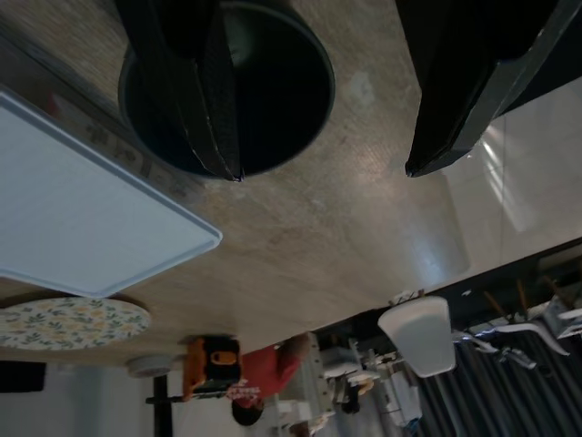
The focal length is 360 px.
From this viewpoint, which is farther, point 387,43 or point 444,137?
point 387,43

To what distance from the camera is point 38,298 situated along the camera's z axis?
41.5cm

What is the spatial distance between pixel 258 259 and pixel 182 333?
0.270 meters

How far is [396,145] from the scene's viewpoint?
32.2 cm

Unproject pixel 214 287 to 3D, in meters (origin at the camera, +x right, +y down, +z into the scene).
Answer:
(-0.107, 0.089, 0.494)

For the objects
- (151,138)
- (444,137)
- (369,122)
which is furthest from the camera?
(369,122)

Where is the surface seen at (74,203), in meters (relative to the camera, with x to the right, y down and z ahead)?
(-0.136, -0.011, 0.224)

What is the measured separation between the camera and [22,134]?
0.574ft

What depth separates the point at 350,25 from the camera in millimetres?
217

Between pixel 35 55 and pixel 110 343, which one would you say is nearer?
pixel 35 55

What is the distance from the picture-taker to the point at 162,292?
47.0 cm

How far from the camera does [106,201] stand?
23.0 cm

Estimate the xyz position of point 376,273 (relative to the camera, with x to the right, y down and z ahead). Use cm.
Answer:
(13.8, 8.5, 59.5)

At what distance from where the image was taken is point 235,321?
63.9 cm

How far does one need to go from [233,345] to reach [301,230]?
375mm

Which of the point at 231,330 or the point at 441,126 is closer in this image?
the point at 441,126

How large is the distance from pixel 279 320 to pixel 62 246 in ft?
1.577

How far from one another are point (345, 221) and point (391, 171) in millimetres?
90

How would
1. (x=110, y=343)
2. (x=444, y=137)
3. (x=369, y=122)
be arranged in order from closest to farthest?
1. (x=444, y=137)
2. (x=369, y=122)
3. (x=110, y=343)

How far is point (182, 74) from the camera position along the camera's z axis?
6.5 centimetres

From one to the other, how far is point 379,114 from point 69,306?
1.370ft

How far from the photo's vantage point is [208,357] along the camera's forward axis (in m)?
0.639

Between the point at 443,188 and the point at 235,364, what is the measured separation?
1.590 ft
